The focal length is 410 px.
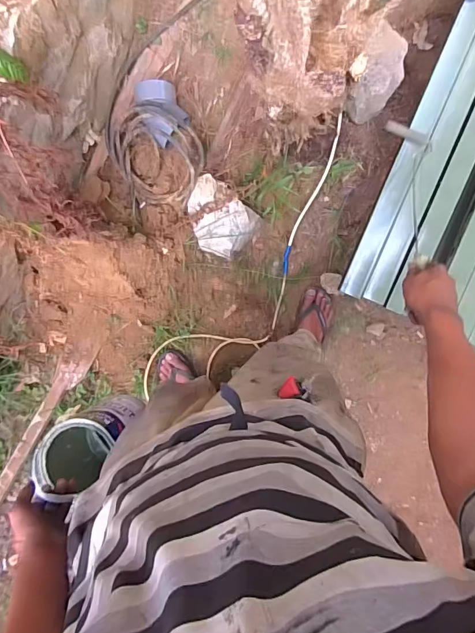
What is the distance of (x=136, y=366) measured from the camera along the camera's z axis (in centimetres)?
132.2

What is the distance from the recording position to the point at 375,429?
1.402m

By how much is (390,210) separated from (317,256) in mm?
329

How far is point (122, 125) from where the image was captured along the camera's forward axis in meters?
1.194

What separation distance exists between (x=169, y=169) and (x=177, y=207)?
118 mm

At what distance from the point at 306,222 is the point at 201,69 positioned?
55.5 cm

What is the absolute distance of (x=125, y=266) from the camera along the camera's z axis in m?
1.180

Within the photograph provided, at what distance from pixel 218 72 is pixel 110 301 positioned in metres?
0.755

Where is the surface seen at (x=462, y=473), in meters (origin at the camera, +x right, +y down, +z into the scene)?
(0.217, 0.147, 0.407)

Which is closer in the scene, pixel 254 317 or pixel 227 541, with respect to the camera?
pixel 227 541

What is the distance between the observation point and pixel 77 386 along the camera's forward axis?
1.351 m

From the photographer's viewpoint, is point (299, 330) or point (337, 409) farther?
point (299, 330)

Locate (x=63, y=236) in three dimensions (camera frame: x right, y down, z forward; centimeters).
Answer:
(-45.0, -21.4, 107.1)

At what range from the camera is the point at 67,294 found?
1.252 meters

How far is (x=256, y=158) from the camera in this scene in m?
1.205

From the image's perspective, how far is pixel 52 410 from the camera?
1347 mm

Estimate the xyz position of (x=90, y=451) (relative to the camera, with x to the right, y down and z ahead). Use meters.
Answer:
(-0.324, 0.291, 0.958)

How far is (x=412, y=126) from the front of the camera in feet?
3.179

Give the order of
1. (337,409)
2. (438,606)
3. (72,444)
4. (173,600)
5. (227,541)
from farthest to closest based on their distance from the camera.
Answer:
(72,444) → (337,409) → (227,541) → (173,600) → (438,606)

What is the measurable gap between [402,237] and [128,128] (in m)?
0.843

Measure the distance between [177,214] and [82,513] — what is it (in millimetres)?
926

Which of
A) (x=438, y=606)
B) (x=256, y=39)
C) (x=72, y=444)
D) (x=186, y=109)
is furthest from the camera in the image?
(x=186, y=109)

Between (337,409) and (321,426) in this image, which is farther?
(337,409)
